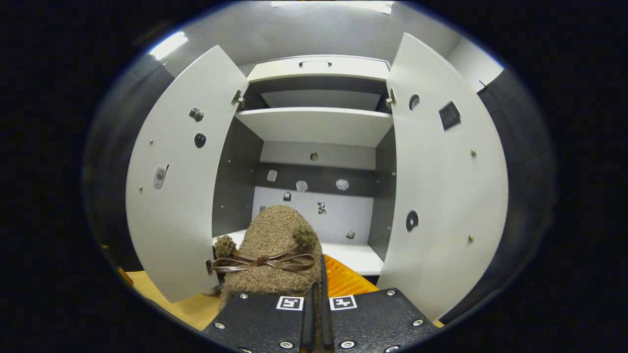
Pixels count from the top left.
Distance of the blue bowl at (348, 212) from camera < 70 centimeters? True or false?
I don't see any blue bowl in this image.
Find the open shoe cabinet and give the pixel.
(319, 127)
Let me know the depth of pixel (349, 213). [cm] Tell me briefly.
Close to 61.1 centimeters.
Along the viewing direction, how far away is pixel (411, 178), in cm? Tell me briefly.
Estimated at 25.7 centimeters.
